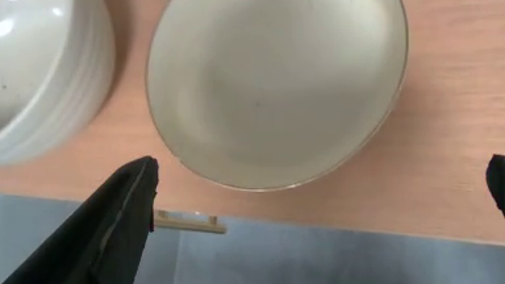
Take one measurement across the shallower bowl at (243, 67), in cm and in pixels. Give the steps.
True size ≈ 14.9 cm
Endpoints: (147, 67), (405, 67)
Apparent size = 405 - 147 = 258 px
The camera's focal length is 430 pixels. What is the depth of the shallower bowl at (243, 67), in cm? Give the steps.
Distance = focal length * true size / apparent size = 430 * 14.9 / 258 = 24.8 cm
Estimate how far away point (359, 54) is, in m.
0.248
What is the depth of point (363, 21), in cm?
24.8
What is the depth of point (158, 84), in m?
0.257
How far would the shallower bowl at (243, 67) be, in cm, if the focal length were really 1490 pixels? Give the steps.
Distance = focal length * true size / apparent size = 1490 * 14.9 / 258 = 86.1 cm
